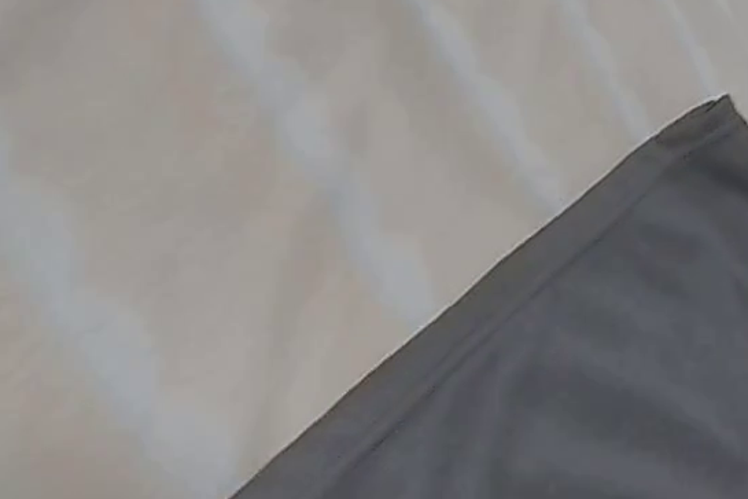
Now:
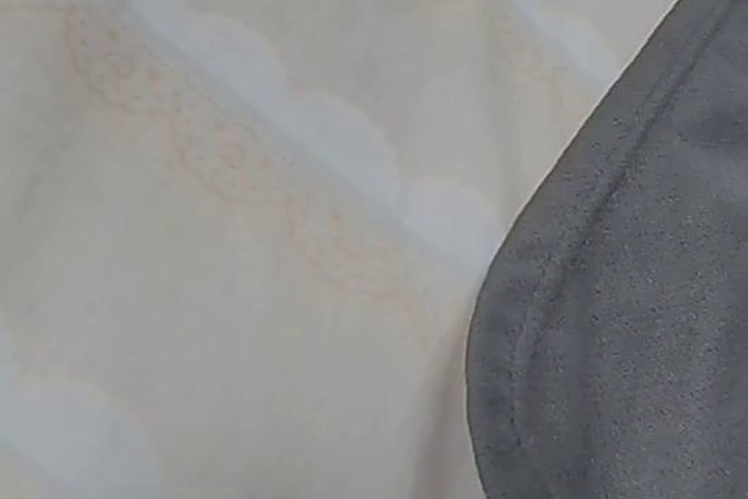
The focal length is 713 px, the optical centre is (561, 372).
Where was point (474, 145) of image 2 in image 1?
[240, 366]
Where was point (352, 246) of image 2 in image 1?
[84, 450]
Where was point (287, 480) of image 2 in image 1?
out of view
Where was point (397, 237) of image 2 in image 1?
[131, 448]
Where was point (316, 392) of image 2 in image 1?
out of view
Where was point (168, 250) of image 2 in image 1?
out of view
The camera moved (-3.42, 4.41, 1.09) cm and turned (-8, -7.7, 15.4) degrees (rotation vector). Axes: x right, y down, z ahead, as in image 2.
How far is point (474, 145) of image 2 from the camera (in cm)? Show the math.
Same point in image 1: (240, 366)
Lens distortion: too large to triangulate
Estimated depth ≈ 15.5 cm
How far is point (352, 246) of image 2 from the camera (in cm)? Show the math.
Same point in image 1: (84, 450)
Lens distortion: too large to triangulate
Estimated depth ≈ 13.3 cm
